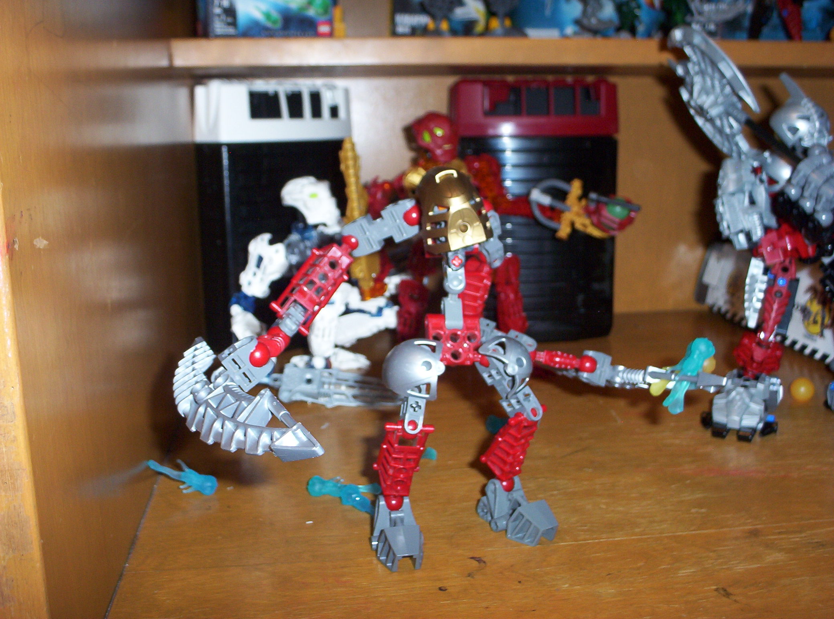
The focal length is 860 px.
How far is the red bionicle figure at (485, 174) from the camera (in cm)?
73.6
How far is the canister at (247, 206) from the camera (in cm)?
76.8
